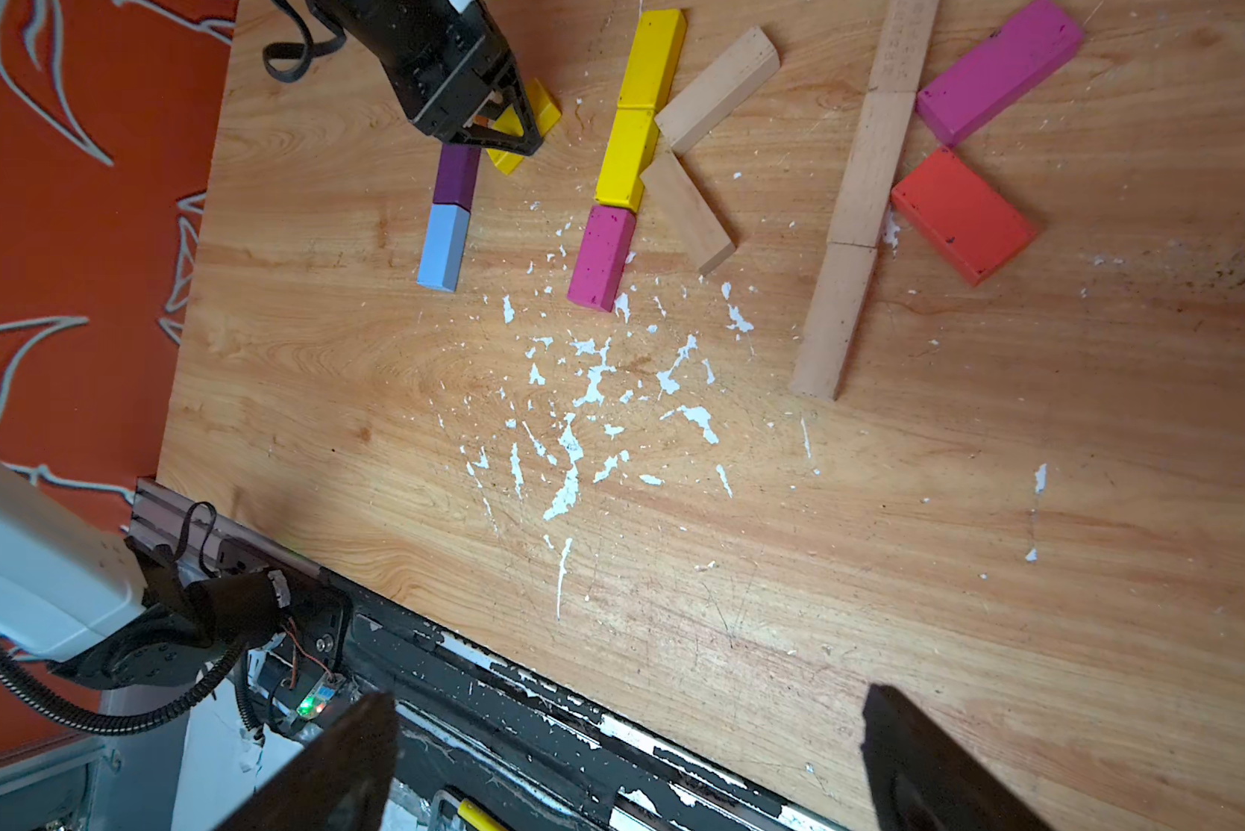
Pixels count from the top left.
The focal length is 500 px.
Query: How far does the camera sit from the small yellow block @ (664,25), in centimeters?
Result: roughly 32.4 centimeters
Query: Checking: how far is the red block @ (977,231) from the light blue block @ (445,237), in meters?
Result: roughly 0.352 meters
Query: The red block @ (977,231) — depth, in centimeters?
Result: roughly 23.9 centimeters
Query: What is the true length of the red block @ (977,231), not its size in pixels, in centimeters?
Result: roughly 6.1 centimeters
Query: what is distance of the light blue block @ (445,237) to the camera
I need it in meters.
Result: roughly 0.393 meters
